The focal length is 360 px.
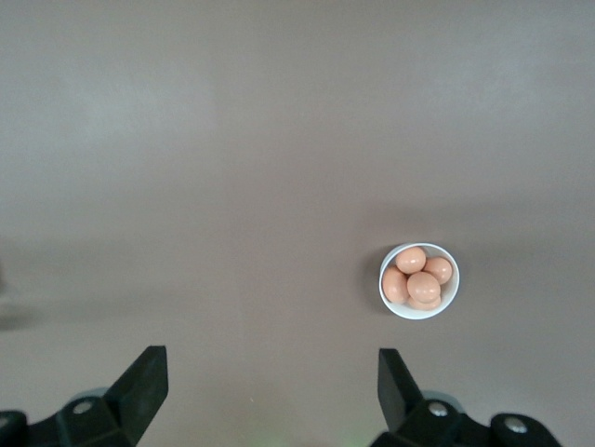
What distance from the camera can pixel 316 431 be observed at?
2.079 feet

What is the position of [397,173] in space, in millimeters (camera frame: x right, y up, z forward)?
(145, 76, 534)

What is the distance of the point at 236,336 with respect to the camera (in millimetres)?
592

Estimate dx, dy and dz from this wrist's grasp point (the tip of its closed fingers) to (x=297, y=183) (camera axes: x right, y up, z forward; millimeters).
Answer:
(8, 121, 373)

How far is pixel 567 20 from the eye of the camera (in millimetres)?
489

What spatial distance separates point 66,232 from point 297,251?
0.359 m

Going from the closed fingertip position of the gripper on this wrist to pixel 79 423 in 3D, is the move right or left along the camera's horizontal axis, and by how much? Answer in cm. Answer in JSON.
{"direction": "left", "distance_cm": 5.0}

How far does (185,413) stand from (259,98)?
53.9 cm

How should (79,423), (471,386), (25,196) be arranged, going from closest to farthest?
(79,423), (25,196), (471,386)

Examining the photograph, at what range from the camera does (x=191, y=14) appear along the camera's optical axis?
19.04 inches

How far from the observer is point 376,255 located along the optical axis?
56.2 centimetres

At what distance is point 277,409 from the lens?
0.623 meters

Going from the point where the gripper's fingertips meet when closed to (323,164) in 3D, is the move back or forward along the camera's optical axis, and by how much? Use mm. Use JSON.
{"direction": "forward", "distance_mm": 367}

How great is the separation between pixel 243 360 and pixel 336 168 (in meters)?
0.352

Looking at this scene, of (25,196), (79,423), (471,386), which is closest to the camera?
(79,423)

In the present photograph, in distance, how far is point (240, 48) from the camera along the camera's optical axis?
1.621ft

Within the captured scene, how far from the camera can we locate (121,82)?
1.648 ft

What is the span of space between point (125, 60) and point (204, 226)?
256mm

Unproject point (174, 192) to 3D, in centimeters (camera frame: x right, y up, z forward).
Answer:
(-18.8, 4.9, 53.8)

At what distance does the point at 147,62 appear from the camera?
0.497 metres

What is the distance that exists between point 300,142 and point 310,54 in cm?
12.1

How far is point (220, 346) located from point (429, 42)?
56.0cm

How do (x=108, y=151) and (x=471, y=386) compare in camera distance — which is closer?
(x=108, y=151)

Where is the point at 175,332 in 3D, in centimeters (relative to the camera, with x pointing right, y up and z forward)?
(-20.5, -17.7, 58.9)

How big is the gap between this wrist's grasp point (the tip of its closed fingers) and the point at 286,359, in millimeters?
469
